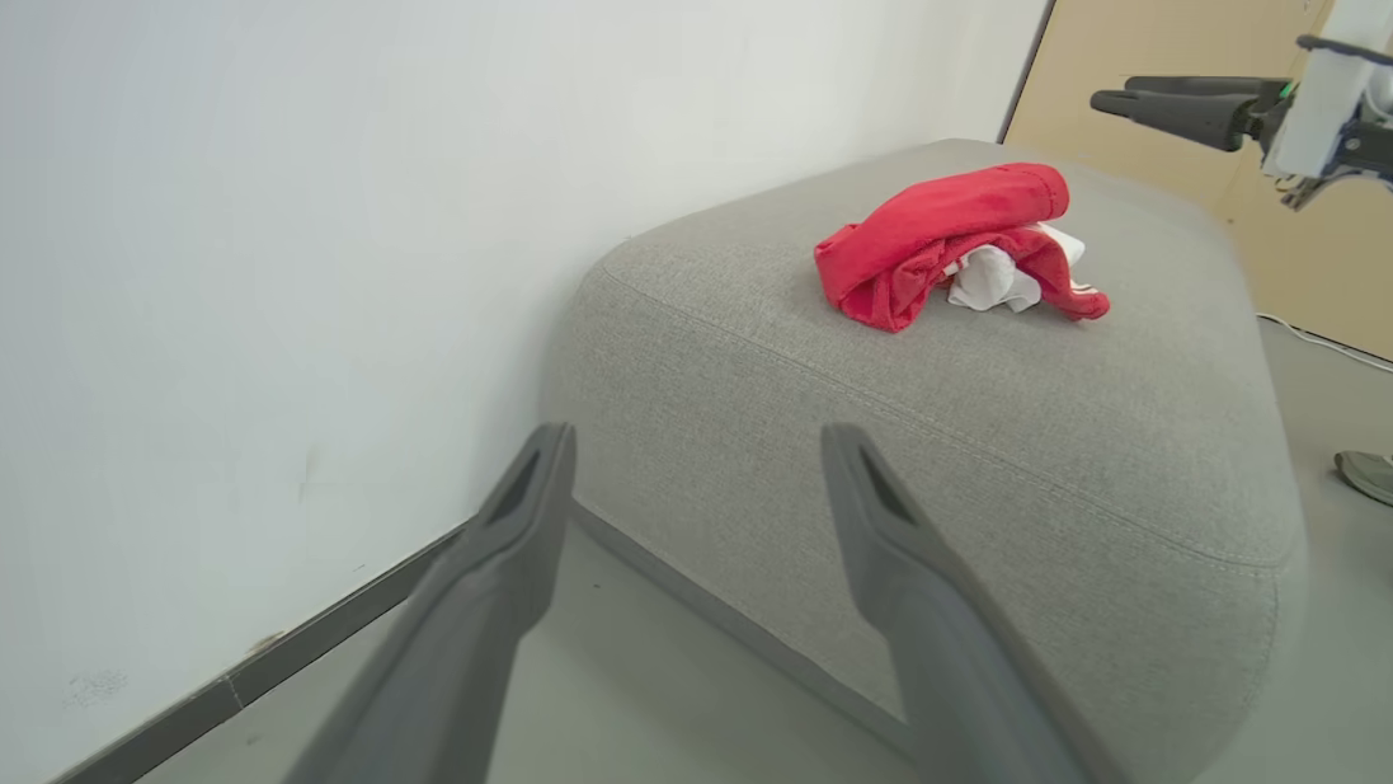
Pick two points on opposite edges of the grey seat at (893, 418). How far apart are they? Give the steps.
True size ≈ 52.0 cm
Edges: (558, 319), (1307, 541)
Size in pixels = √((1307 − 558)² + (541 − 319)²) = 781 px
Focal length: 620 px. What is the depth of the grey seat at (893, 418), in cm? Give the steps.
Depth = focal length × true size ÷ size in pixels = 620 × 52.0 ÷ 781 = 41.3 cm
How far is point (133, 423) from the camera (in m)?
0.339
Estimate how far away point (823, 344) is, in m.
0.418
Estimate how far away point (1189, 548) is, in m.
0.323
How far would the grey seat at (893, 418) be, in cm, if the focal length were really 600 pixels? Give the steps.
Depth = focal length × true size ÷ size in pixels = 600 × 52.0 ÷ 781 = 39.9 cm
